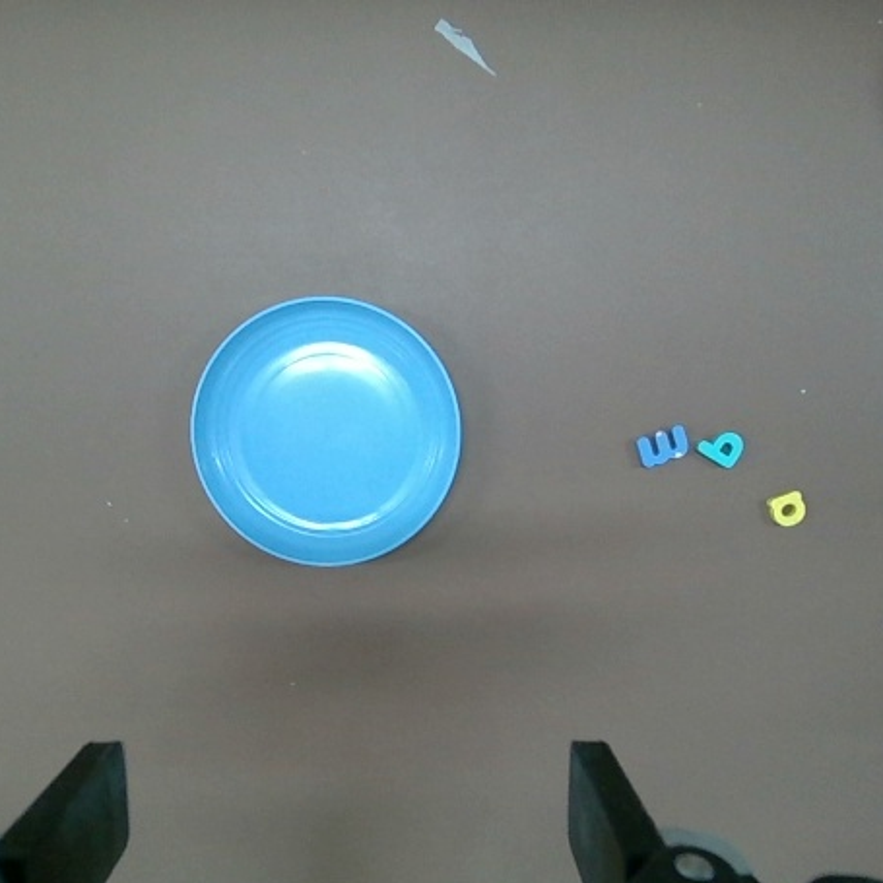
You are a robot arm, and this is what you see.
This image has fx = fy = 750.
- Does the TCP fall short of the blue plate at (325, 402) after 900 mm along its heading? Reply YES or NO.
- NO
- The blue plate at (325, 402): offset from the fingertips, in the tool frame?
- left: 45 mm, up: 80 mm, forward: 406 mm
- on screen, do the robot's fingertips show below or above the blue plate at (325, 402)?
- below
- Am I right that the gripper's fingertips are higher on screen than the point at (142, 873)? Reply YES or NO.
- YES
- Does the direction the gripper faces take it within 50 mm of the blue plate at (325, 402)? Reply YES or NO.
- NO
